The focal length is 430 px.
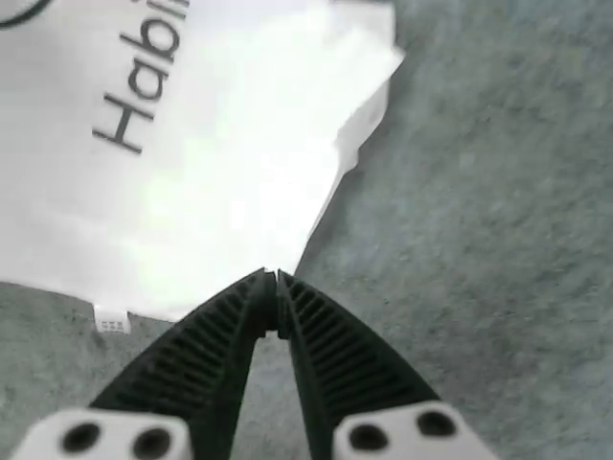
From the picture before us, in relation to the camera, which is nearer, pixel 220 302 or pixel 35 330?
pixel 220 302

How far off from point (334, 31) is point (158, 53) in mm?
64

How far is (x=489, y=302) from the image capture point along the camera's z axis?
0.665ft

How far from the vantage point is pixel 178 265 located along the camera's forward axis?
0.635 feet

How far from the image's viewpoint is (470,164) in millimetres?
173

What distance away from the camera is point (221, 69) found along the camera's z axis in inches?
6.18

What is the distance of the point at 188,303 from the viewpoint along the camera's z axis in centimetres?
20.1

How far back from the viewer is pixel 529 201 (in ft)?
0.587

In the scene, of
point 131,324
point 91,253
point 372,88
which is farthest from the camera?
point 131,324

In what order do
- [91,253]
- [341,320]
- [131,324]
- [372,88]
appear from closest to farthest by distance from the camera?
[341,320] → [372,88] → [91,253] → [131,324]

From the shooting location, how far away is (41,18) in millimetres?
154

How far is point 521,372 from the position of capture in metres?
0.221

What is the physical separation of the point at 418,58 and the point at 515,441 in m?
0.216

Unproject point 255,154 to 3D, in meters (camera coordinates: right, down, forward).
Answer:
(-0.018, -0.027, 0.169)

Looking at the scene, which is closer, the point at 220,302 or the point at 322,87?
the point at 220,302

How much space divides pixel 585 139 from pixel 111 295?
210 mm

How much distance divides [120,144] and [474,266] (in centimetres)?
15.8

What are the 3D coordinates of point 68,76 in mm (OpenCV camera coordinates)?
(-86, -55, 162)

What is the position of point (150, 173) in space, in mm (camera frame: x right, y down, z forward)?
(-61, -21, 176)

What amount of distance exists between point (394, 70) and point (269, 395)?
0.580ft

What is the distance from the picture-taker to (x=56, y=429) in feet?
0.237

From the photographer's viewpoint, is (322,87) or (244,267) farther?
(244,267)

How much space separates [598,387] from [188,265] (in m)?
0.216
